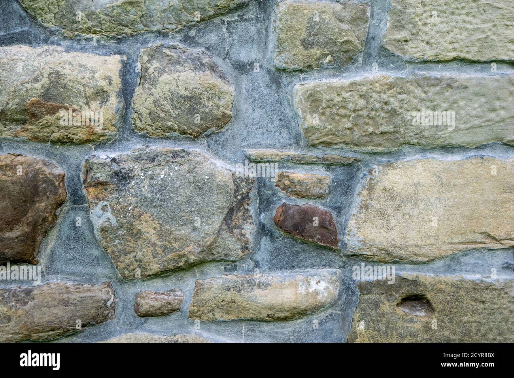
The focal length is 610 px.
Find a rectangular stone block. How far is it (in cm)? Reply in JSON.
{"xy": [264, 296], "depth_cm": 140.9}
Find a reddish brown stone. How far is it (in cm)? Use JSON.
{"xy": [308, 223], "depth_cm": 140.1}
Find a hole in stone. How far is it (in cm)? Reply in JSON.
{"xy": [416, 306], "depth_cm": 143.9}
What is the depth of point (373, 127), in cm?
140.0
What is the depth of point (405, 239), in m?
1.411
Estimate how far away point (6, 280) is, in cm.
136.7
